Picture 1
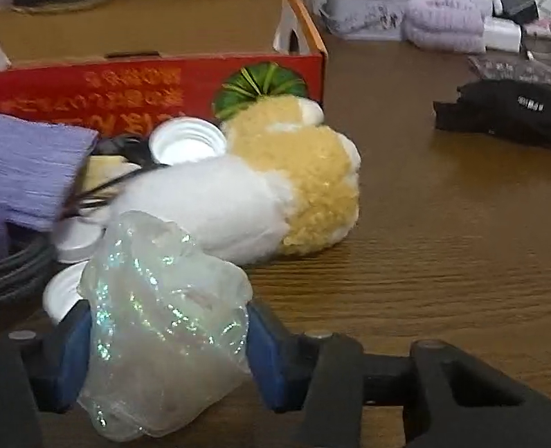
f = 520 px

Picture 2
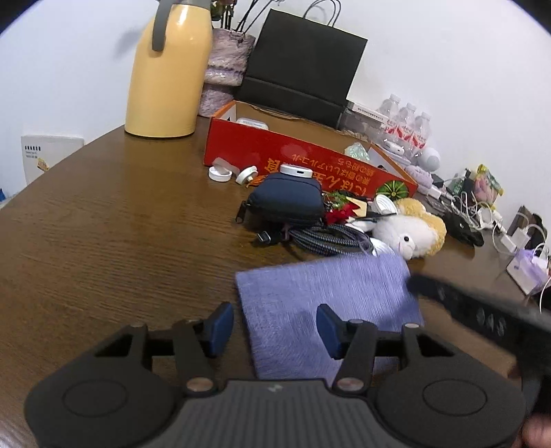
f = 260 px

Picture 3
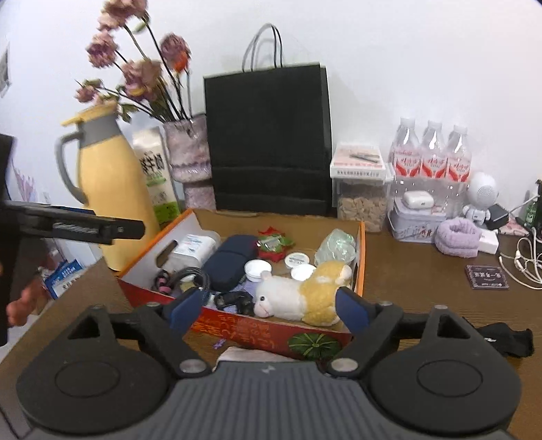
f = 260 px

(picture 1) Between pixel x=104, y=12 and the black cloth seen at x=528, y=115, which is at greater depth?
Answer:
Pixel x=104, y=12.
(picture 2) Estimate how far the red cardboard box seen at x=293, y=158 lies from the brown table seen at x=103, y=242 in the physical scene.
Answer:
10.0 in.
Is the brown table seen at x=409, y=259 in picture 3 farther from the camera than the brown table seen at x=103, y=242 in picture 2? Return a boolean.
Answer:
True
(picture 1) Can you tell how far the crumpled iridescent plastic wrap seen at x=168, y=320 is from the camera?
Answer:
5.2 in.
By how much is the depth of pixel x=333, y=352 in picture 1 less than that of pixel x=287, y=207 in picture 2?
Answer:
5.1 in.
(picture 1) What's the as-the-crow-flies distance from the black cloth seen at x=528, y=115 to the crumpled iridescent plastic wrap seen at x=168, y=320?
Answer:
12.6 in.
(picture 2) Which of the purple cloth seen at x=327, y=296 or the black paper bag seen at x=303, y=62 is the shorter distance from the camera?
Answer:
The purple cloth.
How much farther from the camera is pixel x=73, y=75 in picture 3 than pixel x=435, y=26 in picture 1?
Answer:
5.7 in.
